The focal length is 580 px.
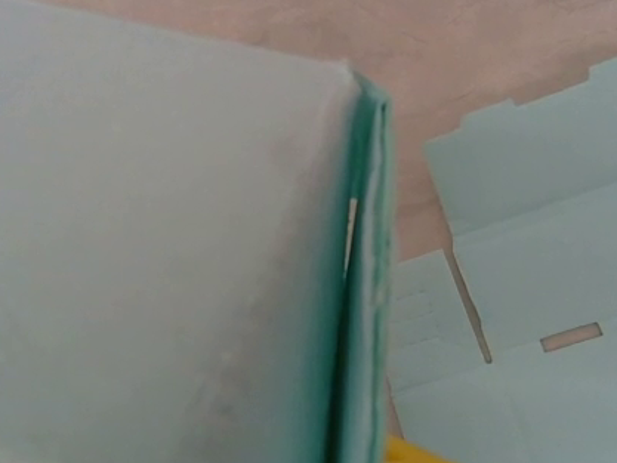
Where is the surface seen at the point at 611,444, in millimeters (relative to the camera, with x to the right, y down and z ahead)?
(99, 70, 188)

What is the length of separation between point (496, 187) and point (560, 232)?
1.11 inches

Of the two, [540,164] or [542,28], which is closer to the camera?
[540,164]

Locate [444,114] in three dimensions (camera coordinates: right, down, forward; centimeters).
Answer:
(5.6, -4.8, 24.1)

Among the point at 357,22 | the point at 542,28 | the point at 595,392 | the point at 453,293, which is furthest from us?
the point at 357,22

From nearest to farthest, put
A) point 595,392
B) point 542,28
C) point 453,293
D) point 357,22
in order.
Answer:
point 595,392 < point 453,293 < point 542,28 < point 357,22

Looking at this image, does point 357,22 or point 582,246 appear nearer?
point 582,246

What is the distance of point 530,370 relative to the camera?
202 millimetres

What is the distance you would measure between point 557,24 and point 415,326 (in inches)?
5.37

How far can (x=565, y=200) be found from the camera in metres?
0.215

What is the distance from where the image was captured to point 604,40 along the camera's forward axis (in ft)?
0.753

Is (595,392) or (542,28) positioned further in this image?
(542,28)

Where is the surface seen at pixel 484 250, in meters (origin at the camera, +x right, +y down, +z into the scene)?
(0.066, 0.007, 0.219)

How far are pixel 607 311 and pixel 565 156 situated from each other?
0.058 m

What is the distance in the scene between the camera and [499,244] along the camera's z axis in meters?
0.218

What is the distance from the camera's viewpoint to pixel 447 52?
0.817ft

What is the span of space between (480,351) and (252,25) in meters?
0.187

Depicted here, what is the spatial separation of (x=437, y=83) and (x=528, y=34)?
0.042m

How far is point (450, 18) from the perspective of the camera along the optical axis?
0.832 feet

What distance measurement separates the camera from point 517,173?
0.716 ft

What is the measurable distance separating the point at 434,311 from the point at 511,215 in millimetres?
47

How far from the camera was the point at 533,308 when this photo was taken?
208 millimetres

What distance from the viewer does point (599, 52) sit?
0.751 feet
